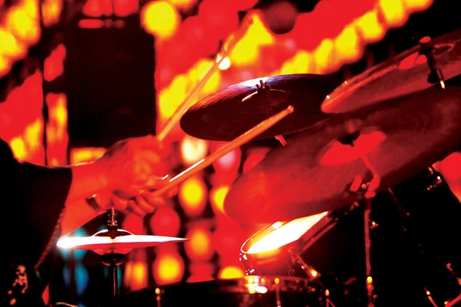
Where along the depth axis is the spot at (x=32, y=55), counting from the camera? Measure in meters. Roughly is fine. Number only. Answer: 3.1
Is the cymbal stand at (x=113, y=256) less than 1 meter from the camera? Answer: No
Of the spot at (x=233, y=100) and the drumstick at (x=225, y=149), which lies nearer to the camera? Answer: drumstick at (x=225, y=149)
Verify: the spot at (x=235, y=92) has smaller depth from the camera than the spot at (x=364, y=81). Answer: No
Judging from the image, how far is the drumstick at (x=225, y=149) from the cymbal stand at (x=113, y=256)? Measure in meters. Roughly is fine. Number only. Answer: 0.7
Please compute the straight-line distance between the spot at (x=32, y=55) and the spot at (x=364, y=81). Measure in meters. Roughly is fine. Number only. Answer: 1.5
